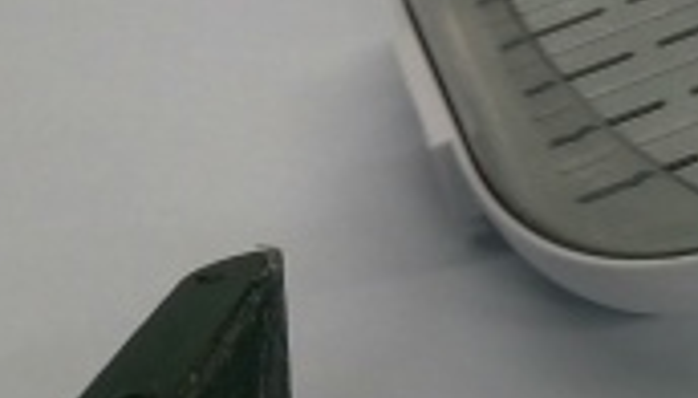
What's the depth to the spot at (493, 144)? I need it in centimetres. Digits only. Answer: 17.8
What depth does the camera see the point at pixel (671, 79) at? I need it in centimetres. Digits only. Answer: 18.1
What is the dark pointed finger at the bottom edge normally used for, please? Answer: Gripping and picking up objects.
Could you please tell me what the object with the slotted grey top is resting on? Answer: It is resting on a plain, pale surface.
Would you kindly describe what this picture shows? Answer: A dark gripper finger points up from the bottom edge over a pale surface, with part of a white, round-cornered object with a grey slotted top at the upper right.
